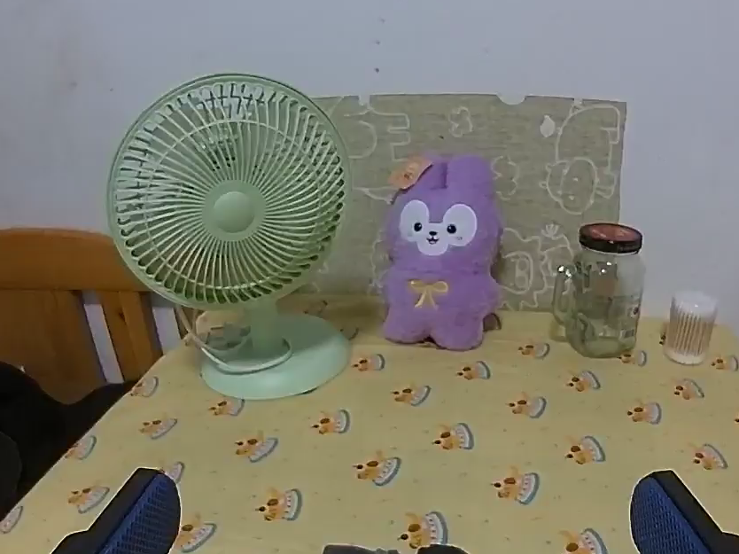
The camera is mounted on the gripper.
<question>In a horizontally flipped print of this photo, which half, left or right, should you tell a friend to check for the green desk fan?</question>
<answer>right</answer>
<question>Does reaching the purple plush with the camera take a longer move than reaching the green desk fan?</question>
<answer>yes</answer>
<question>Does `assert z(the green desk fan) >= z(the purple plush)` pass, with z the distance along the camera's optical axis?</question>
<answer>no</answer>
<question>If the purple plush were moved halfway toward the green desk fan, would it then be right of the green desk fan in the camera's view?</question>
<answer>yes</answer>
